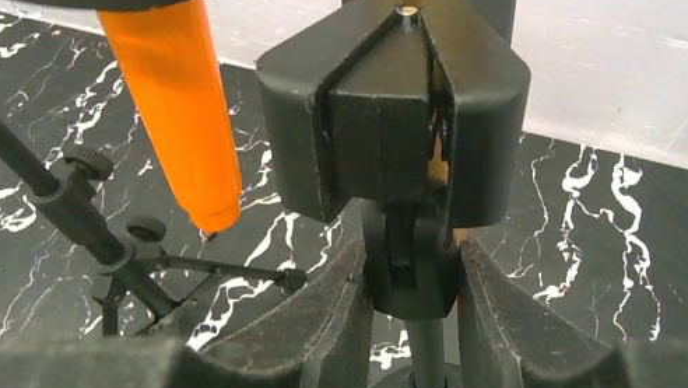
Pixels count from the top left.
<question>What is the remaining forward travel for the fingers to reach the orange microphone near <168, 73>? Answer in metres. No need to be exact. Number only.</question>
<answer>0.07</answer>
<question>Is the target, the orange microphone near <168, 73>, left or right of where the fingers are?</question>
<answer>left</answer>
